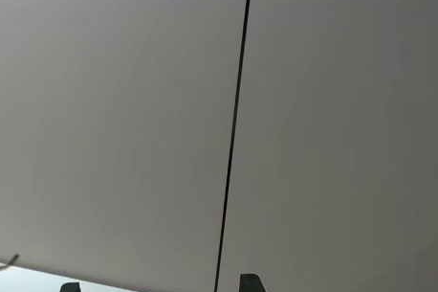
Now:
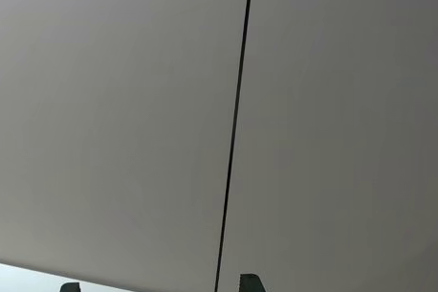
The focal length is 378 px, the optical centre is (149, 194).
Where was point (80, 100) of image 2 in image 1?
[80, 99]
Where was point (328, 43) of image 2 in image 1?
[328, 42]
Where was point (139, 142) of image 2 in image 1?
[139, 141]
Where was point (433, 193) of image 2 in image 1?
[434, 192]
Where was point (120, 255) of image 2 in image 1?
[120, 254]
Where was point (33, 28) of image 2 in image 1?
[34, 27]
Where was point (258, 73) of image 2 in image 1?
[258, 72]
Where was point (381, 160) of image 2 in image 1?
[381, 159]
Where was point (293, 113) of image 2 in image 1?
[293, 112]
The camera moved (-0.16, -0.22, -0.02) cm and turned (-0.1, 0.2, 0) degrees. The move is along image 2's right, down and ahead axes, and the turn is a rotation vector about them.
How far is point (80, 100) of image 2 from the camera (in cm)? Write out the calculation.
Match in image 1: (80, 99)
Lens distortion: small
Corrected for the turn = (80, 99) rotated by (0.1, -0.2, 0) degrees = (79, 98)
Disparity in y = 98 - 100 = -2 px, too small to triangulate
Depth ≈ 53.4 cm
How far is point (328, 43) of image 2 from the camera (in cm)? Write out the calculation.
Match in image 1: (328, 42)
Lens distortion: small
Corrected for the turn = (328, 42) rotated by (0.1, -0.2, 0) degrees = (327, 41)
Disparity in y = 41 - 43 = -2 px, too small to triangulate
Depth ≈ 42.1 cm
